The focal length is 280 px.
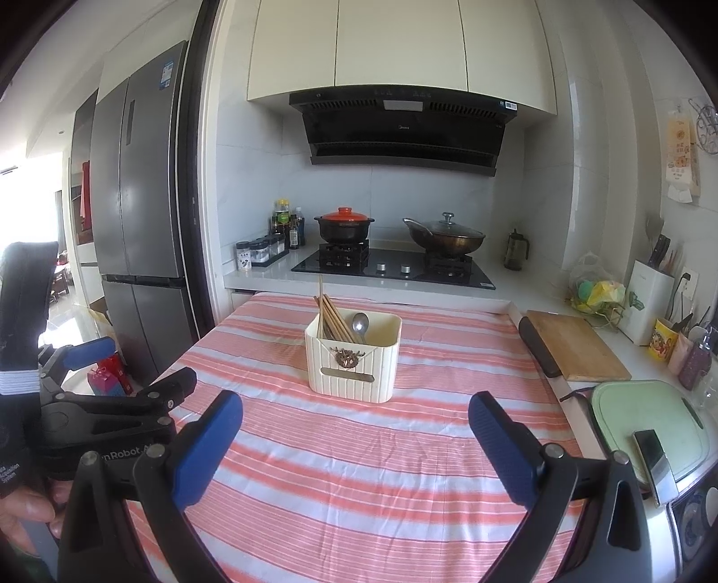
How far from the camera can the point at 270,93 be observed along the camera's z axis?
821mm

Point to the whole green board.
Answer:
[646, 426]

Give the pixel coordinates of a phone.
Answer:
(653, 457)

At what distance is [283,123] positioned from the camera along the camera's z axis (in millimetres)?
1196

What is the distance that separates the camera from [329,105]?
2.935 feet

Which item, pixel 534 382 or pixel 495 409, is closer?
pixel 495 409

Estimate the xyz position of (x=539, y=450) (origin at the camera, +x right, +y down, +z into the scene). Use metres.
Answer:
(0.064, 0.048, 0.070)

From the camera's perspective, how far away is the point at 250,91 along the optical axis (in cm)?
82.2

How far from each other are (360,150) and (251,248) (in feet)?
2.192

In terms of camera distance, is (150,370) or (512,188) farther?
(150,370)

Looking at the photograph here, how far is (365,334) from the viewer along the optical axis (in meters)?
0.561

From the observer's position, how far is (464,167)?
1077mm

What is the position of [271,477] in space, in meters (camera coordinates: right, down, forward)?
(-0.120, 0.242, 0.331)

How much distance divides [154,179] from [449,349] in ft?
3.963

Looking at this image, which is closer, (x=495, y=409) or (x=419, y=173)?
(x=495, y=409)

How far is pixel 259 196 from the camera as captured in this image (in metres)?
1.148

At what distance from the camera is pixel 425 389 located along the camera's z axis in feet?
1.676

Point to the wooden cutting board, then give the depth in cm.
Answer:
[575,345], 50.6 cm

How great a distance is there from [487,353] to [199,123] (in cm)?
113.3

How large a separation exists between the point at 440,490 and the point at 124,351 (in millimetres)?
1886
